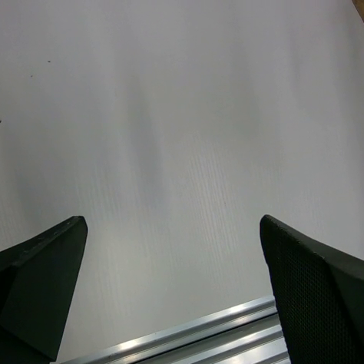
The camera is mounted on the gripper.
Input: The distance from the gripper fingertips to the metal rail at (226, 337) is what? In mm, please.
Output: Around 281mm to the metal rail at (226, 337).
